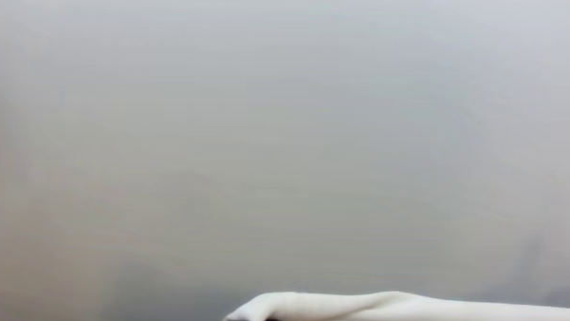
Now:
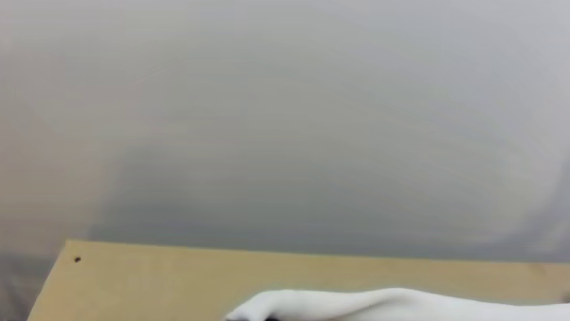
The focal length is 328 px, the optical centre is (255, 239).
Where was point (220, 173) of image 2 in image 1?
[194, 297]
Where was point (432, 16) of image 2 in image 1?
[355, 174]
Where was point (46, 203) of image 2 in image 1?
[60, 303]
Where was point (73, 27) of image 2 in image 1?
[91, 176]
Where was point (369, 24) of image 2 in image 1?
[304, 188]
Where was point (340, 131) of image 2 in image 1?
[282, 269]
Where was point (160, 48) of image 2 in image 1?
[154, 205]
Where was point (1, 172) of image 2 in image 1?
[24, 271]
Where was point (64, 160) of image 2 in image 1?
[78, 274]
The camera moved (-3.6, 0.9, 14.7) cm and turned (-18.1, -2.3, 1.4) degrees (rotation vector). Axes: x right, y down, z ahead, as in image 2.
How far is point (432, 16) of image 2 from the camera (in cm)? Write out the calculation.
Match in image 1: (355, 174)
Lens distortion: too large to triangulate
Depth by eye ≈ 26.6 cm
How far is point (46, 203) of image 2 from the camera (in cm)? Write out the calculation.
Match in image 1: (60, 303)
Lens distortion: too large to triangulate
Depth by eye ≈ 42.0 cm
